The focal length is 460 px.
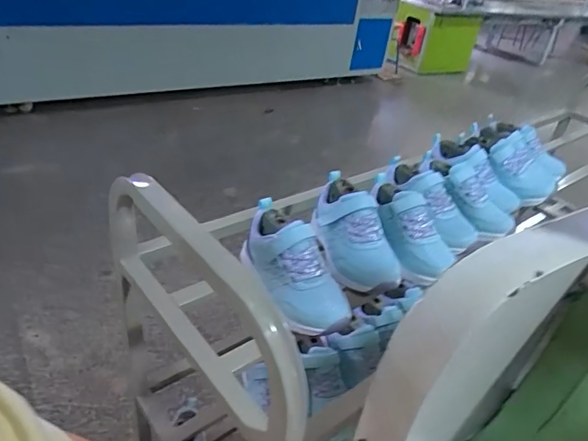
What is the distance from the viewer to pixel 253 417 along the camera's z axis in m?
0.364

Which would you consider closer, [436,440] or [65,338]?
[436,440]

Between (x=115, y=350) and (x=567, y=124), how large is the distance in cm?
163.7

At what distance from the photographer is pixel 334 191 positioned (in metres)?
0.564

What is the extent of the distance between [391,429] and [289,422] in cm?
7.4

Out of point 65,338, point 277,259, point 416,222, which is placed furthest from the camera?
point 65,338

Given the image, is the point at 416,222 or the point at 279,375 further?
the point at 416,222

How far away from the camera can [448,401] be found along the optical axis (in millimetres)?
341

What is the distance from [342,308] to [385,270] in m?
0.082

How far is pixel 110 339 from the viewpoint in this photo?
1.749 meters

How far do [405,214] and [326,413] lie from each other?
244 mm

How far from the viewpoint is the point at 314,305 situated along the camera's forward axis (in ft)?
1.439

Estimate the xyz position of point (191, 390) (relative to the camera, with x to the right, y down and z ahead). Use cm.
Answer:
(-14.1, 23.6, 64.1)

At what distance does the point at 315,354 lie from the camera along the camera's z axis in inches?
24.56

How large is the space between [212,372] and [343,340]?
0.309 meters

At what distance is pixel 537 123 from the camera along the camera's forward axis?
1082 mm

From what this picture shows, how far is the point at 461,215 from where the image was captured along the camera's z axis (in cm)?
59.5

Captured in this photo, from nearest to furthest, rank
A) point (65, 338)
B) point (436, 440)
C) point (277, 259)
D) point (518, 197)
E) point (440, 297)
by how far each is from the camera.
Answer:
point (440, 297), point (436, 440), point (277, 259), point (518, 197), point (65, 338)

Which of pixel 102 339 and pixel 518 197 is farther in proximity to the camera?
pixel 102 339

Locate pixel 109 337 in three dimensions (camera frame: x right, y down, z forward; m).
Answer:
(-0.696, 0.443, 1.749)

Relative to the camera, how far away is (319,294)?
17.38 inches

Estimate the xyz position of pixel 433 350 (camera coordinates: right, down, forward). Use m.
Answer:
(0.087, 0.081, 0.286)

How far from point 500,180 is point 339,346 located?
13.57 inches
